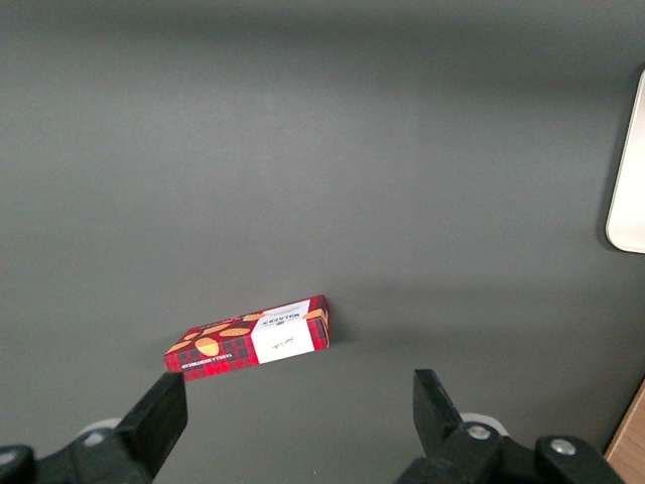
lens-to-pixel <82, 106> distance ... 528mm
measured depth of pixel <420, 79> ... 510mm
pixel <140, 298> depth (from camera) ... 572mm
distance camera to pixel <50, 115> ... 532mm
range to pixel <109, 199> ... 548mm
distance camera to pixel <520, 339> ... 570mm
